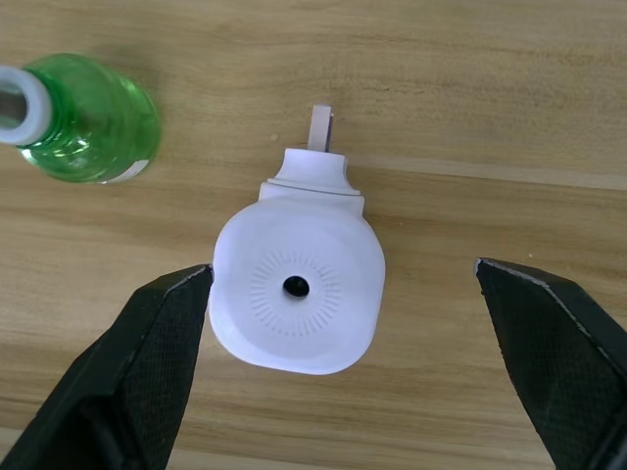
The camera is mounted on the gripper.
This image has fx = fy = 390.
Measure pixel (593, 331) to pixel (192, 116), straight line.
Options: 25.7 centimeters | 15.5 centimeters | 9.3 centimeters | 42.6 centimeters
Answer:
15.5 centimeters
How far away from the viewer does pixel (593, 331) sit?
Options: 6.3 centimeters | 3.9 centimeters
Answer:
6.3 centimeters
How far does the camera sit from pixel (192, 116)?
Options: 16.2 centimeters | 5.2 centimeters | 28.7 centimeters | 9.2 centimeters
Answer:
16.2 centimeters
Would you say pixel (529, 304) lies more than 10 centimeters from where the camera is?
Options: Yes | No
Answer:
No
